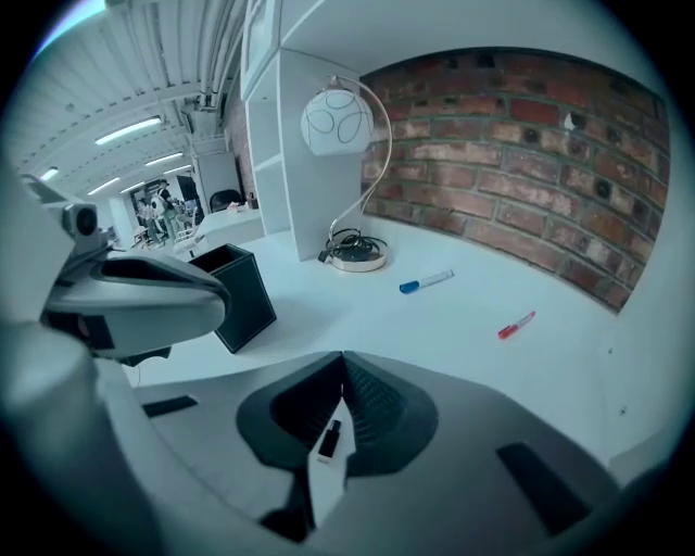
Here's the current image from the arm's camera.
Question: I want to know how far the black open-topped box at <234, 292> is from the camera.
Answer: Around 0.174 m.

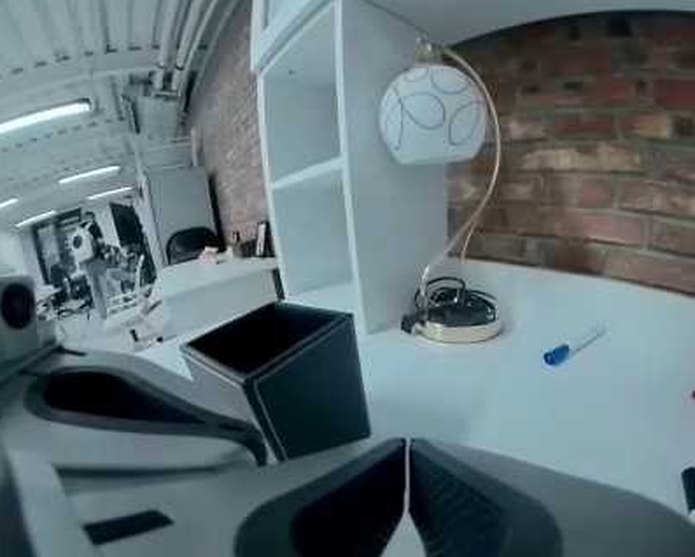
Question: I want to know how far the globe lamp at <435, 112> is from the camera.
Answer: Around 0.247 m.

